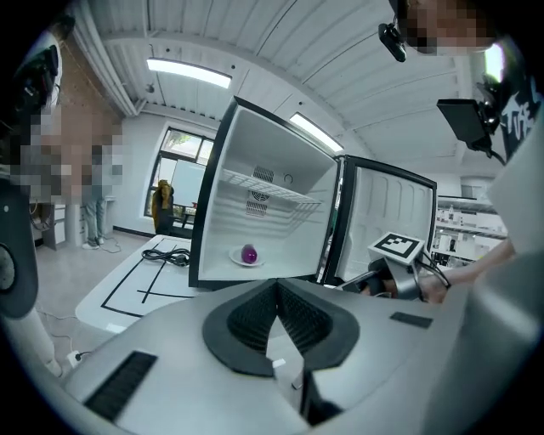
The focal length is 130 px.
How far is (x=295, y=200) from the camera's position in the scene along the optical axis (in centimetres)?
51.5

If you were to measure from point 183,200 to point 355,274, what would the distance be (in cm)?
308.1

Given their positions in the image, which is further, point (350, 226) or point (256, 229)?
point (256, 229)

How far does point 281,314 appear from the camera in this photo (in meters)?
0.096

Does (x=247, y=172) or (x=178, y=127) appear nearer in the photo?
(x=247, y=172)

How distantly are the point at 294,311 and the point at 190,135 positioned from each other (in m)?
3.965

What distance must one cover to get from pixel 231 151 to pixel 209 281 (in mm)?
420

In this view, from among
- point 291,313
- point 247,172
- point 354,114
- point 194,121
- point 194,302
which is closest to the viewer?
point 194,302

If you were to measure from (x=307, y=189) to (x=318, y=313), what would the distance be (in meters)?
0.529

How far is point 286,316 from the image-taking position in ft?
0.295

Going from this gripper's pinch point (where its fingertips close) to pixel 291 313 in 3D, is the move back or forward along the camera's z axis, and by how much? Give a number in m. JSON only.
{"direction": "back", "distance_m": 0.025}

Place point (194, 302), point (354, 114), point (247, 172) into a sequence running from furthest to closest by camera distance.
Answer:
point (354, 114), point (247, 172), point (194, 302)

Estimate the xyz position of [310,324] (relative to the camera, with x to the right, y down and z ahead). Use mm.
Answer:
(24, 69, 66)

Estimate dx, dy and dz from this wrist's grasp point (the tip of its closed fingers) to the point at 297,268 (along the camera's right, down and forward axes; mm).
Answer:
(76, 134, 324)

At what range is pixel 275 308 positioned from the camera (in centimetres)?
9.9

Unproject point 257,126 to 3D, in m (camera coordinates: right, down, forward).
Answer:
(-0.045, -0.248, 0.308)

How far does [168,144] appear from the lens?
2.414 m

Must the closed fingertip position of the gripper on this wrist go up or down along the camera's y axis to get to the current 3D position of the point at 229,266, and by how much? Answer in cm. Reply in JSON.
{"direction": "down", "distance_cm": 8.8}

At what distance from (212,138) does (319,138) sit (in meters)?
2.592

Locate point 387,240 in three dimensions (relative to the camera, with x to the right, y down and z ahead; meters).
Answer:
(0.175, 0.036, 0.158)

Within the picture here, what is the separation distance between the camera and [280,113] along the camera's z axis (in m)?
2.045

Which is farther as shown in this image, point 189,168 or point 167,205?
point 189,168

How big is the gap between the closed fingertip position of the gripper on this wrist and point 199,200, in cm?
22.1

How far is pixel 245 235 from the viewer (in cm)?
51.6

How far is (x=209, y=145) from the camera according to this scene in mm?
2888

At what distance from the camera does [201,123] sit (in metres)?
2.386

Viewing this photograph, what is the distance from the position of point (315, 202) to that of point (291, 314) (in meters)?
0.437
